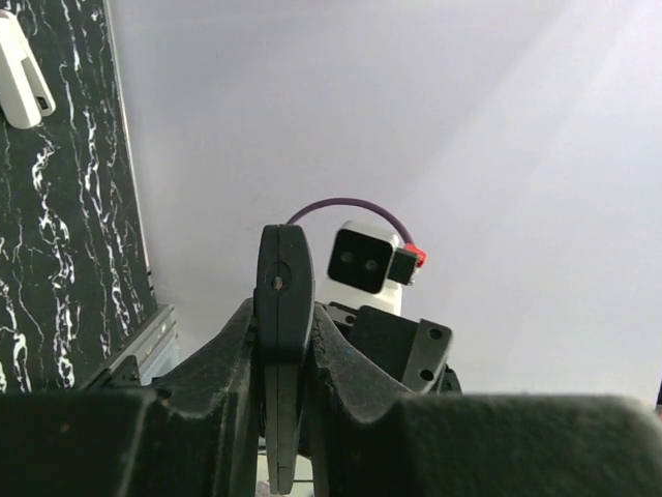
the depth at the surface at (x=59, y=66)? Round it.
53 centimeters
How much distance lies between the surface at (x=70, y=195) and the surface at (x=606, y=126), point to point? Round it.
81 centimeters
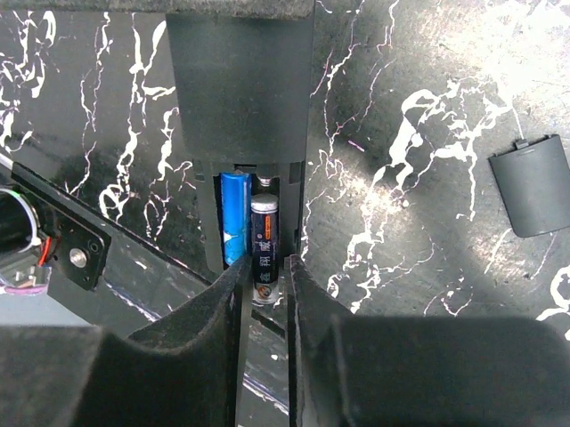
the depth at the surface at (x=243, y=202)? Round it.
13 centimeters
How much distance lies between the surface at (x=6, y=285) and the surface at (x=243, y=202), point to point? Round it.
44 centimeters
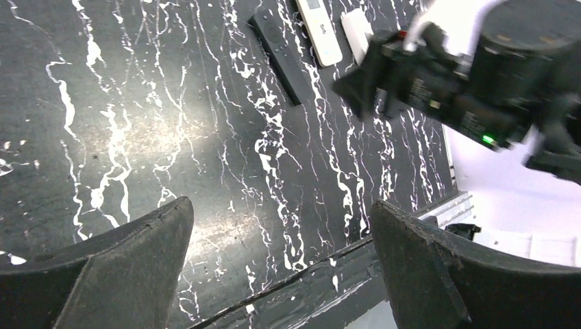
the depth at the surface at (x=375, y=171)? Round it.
59 centimeters
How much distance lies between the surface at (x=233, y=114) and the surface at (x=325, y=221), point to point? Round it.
23 centimeters
